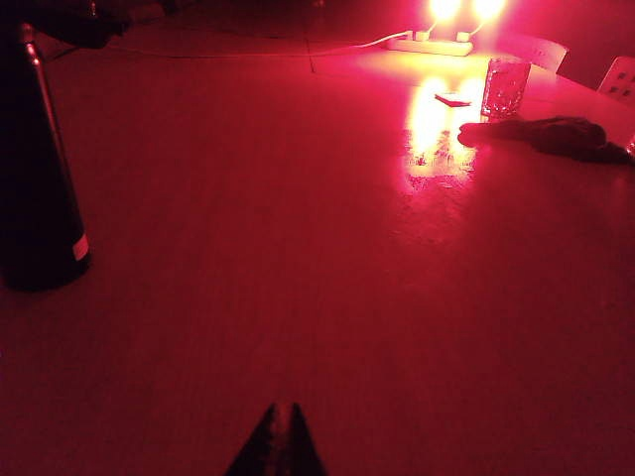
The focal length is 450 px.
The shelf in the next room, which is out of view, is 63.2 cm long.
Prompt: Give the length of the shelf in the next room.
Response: 63.2 cm

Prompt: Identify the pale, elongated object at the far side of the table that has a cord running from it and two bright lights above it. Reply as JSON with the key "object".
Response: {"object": "power strip"}

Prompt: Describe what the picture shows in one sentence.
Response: Under strong red light, a table holds a dark cylindrical bottle on the left, with a short tumbler, a dark elongated object and a power strip with two glowing lights towards the far right, while the tips of a gripper show at the bottom.

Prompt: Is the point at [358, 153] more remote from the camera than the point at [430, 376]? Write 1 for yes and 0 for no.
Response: 1

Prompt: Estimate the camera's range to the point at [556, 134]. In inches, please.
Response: The depth at the point at [556, 134] is 27.1 inches.

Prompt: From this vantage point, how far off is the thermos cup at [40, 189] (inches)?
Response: The distance between the camera and the thermos cup at [40, 189] comes out to 12.8 inches.

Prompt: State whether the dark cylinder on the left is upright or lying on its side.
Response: It is standing upright.

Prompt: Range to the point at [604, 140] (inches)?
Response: Relative to the camera, the point at [604, 140] sits at a depth of 26.1 inches.

